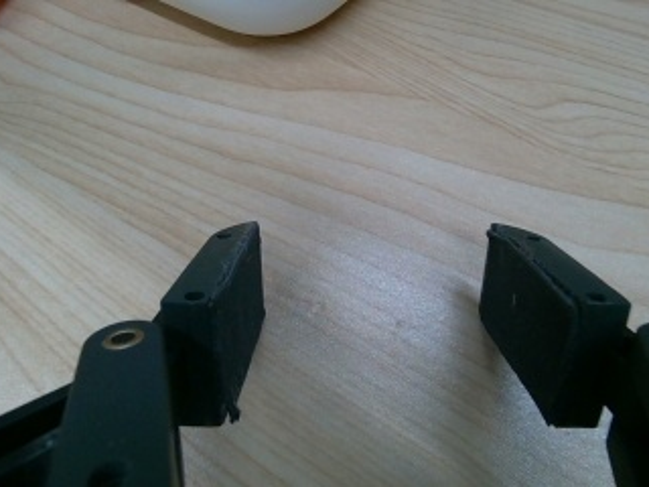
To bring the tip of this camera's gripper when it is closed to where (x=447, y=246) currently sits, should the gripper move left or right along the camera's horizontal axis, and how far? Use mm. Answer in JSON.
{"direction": "right", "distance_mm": 20}

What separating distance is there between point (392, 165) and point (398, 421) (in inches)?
2.76

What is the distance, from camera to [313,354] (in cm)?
10.2

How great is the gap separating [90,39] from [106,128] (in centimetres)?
4.7

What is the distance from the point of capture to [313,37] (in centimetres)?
15.8

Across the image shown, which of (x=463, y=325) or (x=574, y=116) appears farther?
(x=574, y=116)

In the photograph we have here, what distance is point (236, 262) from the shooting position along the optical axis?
0.07 metres

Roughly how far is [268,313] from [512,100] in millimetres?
103

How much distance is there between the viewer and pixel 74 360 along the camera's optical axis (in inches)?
4.06

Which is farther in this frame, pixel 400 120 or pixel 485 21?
pixel 485 21

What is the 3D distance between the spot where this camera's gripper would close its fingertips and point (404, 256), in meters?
0.009

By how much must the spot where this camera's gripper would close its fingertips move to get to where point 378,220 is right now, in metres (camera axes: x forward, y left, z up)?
(0.007, -0.002, 0.013)

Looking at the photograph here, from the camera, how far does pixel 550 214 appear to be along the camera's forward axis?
11.9cm

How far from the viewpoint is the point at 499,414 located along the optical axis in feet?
0.31

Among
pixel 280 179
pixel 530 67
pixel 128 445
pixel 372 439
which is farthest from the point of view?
pixel 530 67

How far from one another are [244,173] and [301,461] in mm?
77

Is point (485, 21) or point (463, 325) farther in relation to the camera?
point (485, 21)

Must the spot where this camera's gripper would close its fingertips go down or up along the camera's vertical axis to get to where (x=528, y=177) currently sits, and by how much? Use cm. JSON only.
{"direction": "up", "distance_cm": 2.6}

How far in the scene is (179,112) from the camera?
0.14 m

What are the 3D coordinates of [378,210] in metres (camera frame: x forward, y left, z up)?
(0.121, -0.015, 0.009)

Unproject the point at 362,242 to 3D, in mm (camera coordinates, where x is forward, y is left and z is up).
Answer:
(116, -10, 0)

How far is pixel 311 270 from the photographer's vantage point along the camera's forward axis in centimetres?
11.3

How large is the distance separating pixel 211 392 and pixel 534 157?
112 millimetres

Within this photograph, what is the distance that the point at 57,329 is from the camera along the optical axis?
10.7 centimetres

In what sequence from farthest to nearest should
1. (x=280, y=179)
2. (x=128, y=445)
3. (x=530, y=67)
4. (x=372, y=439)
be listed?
(x=530, y=67), (x=280, y=179), (x=372, y=439), (x=128, y=445)

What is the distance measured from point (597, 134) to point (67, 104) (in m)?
0.17

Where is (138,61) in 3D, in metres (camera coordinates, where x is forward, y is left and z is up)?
(0.153, 0.064, 0.063)
